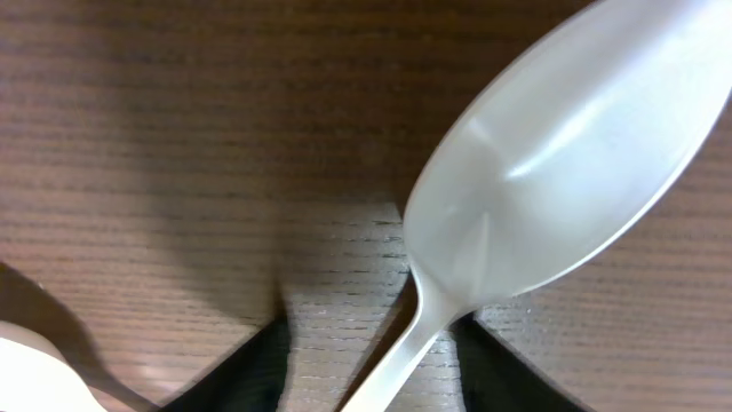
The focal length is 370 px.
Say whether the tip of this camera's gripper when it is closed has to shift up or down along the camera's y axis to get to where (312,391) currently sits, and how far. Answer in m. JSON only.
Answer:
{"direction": "down", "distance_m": 0.021}

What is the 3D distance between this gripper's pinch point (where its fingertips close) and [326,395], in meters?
0.030

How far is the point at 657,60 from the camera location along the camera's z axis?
53 millimetres

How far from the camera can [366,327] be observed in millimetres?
95

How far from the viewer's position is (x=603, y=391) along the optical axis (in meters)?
0.110

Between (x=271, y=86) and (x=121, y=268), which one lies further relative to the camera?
(x=121, y=268)

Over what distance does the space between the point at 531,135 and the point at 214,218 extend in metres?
0.063

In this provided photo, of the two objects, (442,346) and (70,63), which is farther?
(442,346)

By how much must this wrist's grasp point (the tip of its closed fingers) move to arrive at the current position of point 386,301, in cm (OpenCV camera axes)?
(0.5, -1.1, -0.5)

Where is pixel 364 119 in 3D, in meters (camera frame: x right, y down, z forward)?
(-0.001, -0.016, 0.067)

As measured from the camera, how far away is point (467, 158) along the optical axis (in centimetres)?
6.1

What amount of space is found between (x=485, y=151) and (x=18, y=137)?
0.085m

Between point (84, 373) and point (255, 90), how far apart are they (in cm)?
10.1

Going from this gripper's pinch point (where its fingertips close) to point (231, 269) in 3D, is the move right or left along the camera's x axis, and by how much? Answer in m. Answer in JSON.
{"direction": "left", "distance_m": 0.030}

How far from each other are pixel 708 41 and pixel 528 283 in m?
0.047

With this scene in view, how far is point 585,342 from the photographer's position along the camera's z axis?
99mm

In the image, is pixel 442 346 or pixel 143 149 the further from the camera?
pixel 442 346

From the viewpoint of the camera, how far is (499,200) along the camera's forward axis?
2.54 inches

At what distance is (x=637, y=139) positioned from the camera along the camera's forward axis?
0.193 ft

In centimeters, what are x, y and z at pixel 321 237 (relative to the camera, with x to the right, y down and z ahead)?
(-1.0, 0.7, 8.1)

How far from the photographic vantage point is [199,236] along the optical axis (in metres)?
0.080

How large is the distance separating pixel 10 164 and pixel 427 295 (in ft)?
0.286

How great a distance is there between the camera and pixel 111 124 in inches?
2.65

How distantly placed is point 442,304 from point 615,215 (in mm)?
38

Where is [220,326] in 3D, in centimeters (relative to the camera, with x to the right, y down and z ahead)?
(-3.8, 3.1, 9.5)
